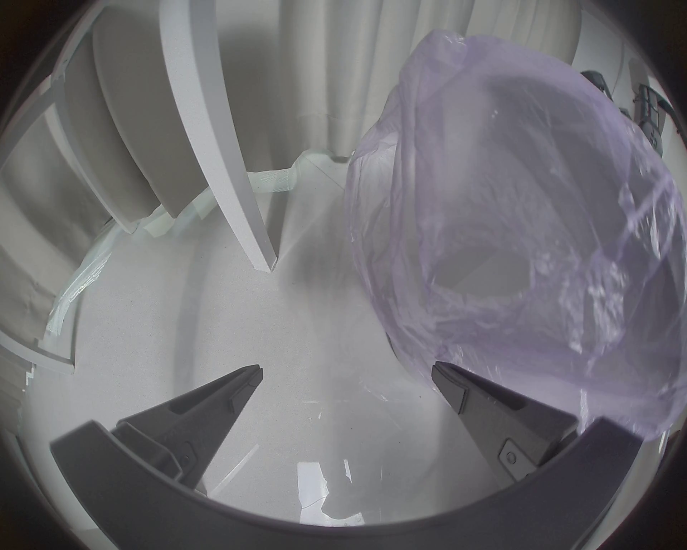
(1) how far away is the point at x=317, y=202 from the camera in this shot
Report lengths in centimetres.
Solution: 32.9 centimetres.
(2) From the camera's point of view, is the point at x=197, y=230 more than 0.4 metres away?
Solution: Nope.
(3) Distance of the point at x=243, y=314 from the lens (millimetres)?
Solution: 216 millimetres.
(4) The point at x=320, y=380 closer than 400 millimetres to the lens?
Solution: Yep.
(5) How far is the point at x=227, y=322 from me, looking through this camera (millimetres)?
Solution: 208 millimetres.
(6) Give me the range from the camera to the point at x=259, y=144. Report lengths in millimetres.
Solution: 280 millimetres.
